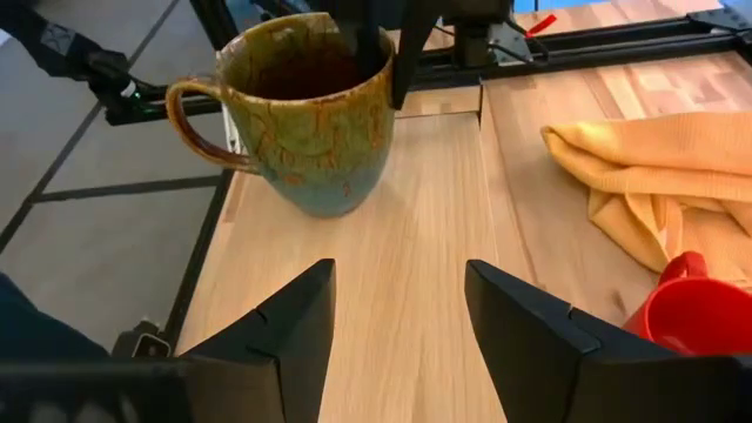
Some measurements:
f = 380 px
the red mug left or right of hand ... right
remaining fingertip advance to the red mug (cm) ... 15.5
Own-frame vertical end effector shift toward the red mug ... down
